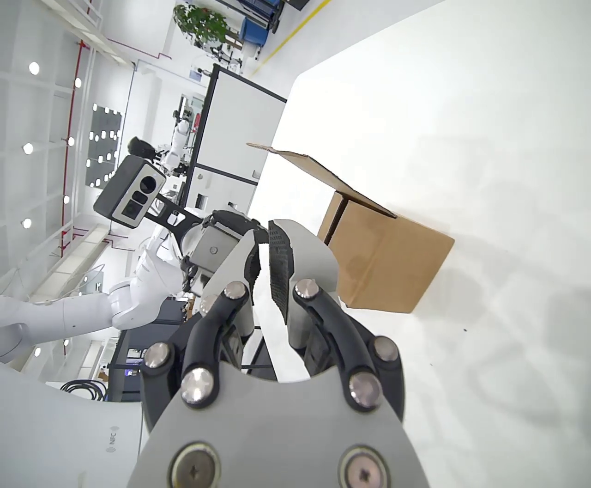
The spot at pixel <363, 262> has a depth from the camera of 16.7 centimetres.
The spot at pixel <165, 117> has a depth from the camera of 514.7 centimetres.
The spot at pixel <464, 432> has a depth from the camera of 14.4 centimetres.
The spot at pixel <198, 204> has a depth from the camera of 96.7 centimetres.
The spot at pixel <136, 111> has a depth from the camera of 494.6 centimetres.
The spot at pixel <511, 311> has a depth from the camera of 14.0 centimetres.
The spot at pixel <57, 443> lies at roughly 26.1 centimetres from the camera.
